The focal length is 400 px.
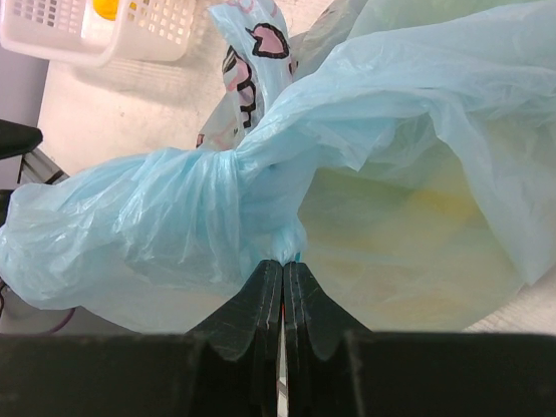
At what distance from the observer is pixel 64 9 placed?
23.84 inches

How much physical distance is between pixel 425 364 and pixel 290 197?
0.107 m

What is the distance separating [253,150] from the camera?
12.3 centimetres

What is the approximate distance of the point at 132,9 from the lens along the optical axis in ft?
1.213

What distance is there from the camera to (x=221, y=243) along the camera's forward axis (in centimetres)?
13.6

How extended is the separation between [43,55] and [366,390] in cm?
56.0

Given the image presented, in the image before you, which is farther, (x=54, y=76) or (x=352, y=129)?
(x=54, y=76)

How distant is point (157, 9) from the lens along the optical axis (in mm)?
398

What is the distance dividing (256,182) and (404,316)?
202 millimetres

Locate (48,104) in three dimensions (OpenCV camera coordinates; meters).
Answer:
(-0.413, -0.187, 0.714)

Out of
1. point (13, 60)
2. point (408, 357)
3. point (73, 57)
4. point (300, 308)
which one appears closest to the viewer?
point (408, 357)

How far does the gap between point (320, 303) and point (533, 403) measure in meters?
0.069

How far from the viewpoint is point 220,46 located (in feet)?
1.409

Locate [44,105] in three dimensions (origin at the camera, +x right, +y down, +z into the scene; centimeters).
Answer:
(-42.8, -18.8, 72.6)

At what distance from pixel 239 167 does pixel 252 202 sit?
0.044 feet

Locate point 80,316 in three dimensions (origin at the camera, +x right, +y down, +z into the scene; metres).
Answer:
(-0.308, 0.169, 0.615)

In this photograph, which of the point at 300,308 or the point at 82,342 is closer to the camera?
the point at 82,342

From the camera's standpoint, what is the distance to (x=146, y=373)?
0.101 feet

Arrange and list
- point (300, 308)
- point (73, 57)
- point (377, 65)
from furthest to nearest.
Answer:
point (73, 57), point (377, 65), point (300, 308)

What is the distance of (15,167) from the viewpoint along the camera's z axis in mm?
778

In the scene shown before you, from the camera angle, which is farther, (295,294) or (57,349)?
(295,294)

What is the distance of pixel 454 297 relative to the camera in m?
0.269

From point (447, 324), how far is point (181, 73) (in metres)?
0.390
